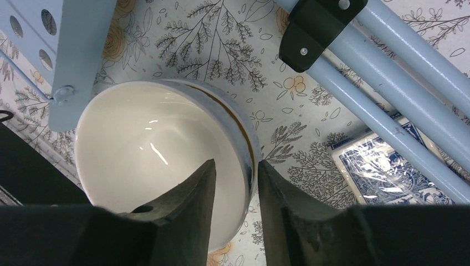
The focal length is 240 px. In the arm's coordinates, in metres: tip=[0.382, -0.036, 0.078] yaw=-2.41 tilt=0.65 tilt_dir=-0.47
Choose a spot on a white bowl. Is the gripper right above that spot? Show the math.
White bowl: at (156, 127)
Where the gripper would land: (258, 134)
Offset right in the picture ~ -0.072 m
Offset up in the picture ~ 0.014 m
Picture right, in the arm's axes = (cos(yaw), sin(yaw)) = (cos(-2.41), sin(-2.41)) = (-0.744, -0.668)
Picture up, in the arm's axes = (-sin(yaw), cos(yaw)) = (0.668, -0.744)
Move = offset right * picture right + offset up * picture up = -0.072 * (-0.744, -0.668) + 0.014 * (0.668, -0.744) = (0.063, 0.038) m
New position = tip + move = (0.382, -0.036) + (0.063, 0.038) = (0.445, 0.002) m
Length of the move = sqrt(0.063**2 + 0.038**2) = 0.074 m
Lined up (within 0.02 m)? 0.074 >= 0.02, so no
